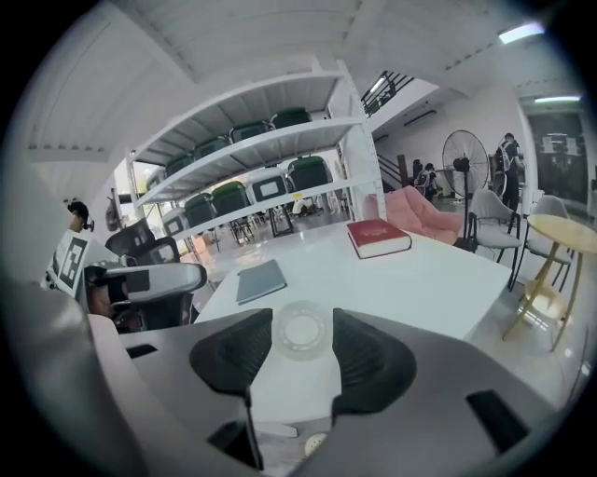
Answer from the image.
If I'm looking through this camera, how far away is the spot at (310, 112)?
1190 millimeters
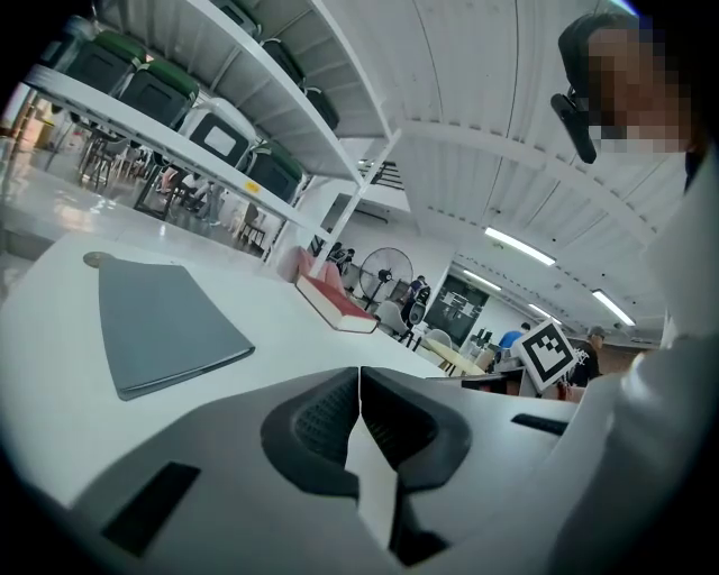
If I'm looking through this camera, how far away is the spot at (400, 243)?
4571 millimeters
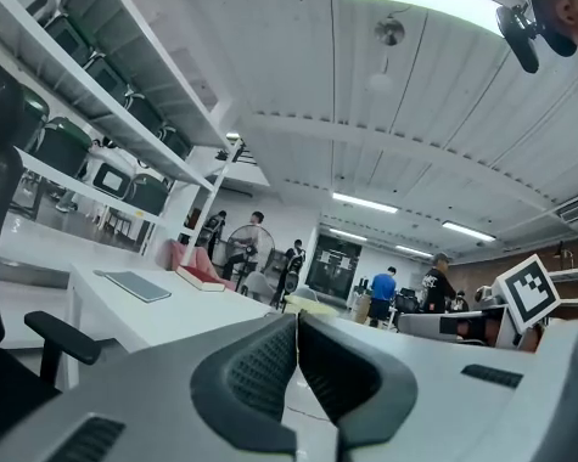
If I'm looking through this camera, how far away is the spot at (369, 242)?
5386 millimeters
